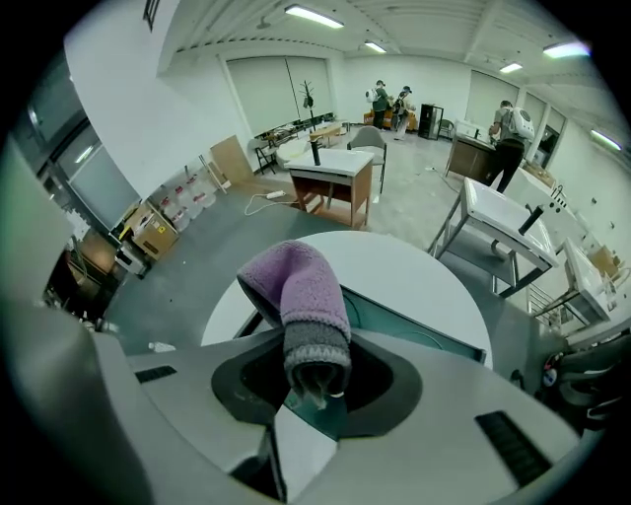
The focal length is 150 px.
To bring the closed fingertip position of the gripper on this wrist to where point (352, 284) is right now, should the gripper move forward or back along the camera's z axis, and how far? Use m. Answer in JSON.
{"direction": "forward", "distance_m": 0.136}

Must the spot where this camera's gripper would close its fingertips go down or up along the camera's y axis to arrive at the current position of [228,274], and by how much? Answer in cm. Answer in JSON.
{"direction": "down", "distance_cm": 12.0}

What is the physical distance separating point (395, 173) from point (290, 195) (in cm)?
178.5

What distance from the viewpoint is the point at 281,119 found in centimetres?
283.6

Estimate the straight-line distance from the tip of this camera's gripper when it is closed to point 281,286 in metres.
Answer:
0.036

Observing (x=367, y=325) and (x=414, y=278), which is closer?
(x=367, y=325)

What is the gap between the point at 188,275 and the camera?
1253 mm

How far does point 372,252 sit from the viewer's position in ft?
0.880

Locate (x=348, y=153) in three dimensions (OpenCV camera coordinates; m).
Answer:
(0.234, -0.793, 1.020)

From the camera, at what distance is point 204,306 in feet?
3.367

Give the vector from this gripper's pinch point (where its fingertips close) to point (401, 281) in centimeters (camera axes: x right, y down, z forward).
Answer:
(14.5, -0.8, 11.9)

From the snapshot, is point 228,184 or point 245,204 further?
point 228,184

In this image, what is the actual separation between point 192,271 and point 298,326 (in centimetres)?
176.8

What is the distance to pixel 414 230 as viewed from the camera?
1.438m

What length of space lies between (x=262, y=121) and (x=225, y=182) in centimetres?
166.8

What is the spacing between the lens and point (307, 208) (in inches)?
67.12

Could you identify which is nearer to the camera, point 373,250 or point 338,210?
point 373,250

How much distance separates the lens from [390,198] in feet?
5.868

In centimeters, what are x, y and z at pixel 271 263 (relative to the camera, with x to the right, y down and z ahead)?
(-3.8, 0.7, 11.6)

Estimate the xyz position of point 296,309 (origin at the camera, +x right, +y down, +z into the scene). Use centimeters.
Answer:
(-1.3, 3.1, 8.2)

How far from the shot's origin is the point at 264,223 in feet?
4.751

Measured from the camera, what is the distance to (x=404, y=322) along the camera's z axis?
0.132 metres

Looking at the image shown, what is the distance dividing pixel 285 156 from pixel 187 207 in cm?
202.2

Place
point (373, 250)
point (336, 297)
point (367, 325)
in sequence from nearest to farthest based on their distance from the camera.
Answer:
point (336, 297)
point (367, 325)
point (373, 250)

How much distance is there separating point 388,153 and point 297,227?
2869 millimetres

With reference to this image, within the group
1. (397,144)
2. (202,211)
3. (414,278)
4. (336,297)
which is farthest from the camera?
(397,144)

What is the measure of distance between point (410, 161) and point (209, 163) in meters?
3.813
